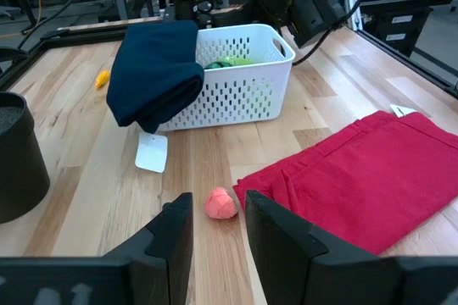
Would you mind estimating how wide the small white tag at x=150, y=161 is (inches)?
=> 1.3 inches
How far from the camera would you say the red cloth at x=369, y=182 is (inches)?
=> 10.5 inches
